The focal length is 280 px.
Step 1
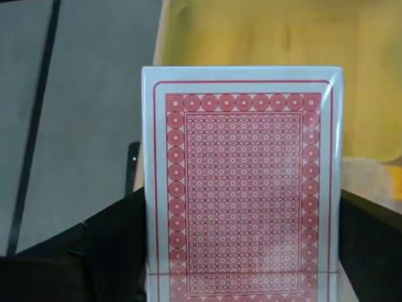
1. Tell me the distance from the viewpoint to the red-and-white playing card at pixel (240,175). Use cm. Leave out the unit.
9.1
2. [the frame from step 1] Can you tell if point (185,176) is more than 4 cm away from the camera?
yes
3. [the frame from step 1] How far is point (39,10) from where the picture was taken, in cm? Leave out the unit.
183.5
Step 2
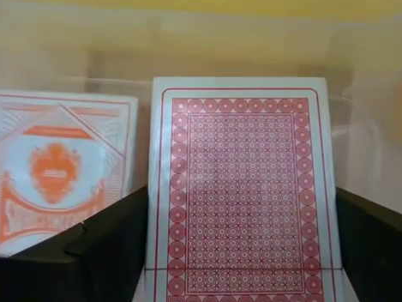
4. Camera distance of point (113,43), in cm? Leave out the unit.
14.2
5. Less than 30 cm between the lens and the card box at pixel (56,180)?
yes
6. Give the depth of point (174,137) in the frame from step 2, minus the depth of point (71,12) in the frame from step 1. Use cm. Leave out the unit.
-163.1
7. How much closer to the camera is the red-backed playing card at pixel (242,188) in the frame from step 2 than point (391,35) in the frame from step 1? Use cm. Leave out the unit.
19.9
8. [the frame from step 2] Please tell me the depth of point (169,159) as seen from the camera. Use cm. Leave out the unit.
10.0
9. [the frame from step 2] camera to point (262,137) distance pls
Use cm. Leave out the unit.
10.0
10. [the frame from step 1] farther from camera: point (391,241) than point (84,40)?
no
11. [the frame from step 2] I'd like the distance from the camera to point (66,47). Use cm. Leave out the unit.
14.4
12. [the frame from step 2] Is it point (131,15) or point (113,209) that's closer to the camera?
point (113,209)
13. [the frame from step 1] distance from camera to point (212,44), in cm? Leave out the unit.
37.8
